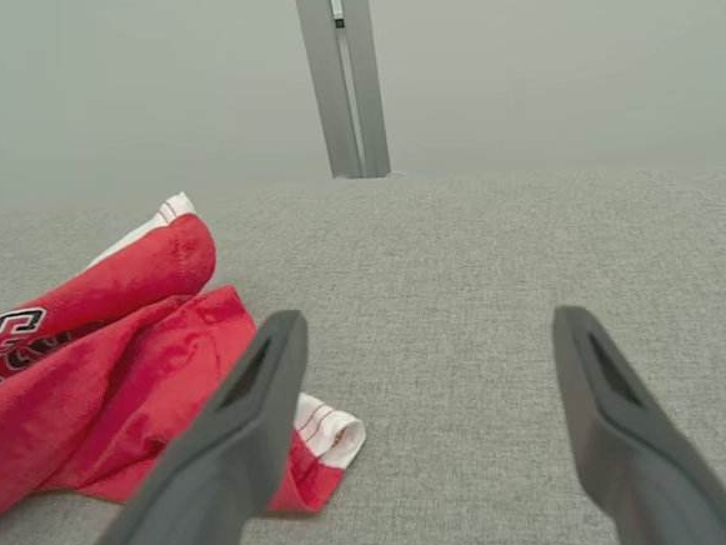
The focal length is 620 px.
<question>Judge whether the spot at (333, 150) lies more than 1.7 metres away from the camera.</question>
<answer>No</answer>
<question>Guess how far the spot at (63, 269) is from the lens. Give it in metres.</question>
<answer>About 0.383 metres</answer>
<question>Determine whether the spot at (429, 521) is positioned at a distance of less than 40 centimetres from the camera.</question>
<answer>Yes</answer>
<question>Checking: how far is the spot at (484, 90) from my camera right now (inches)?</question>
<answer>About 27.2 inches</answer>
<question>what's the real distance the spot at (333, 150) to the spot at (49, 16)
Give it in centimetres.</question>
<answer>About 36.6 centimetres</answer>
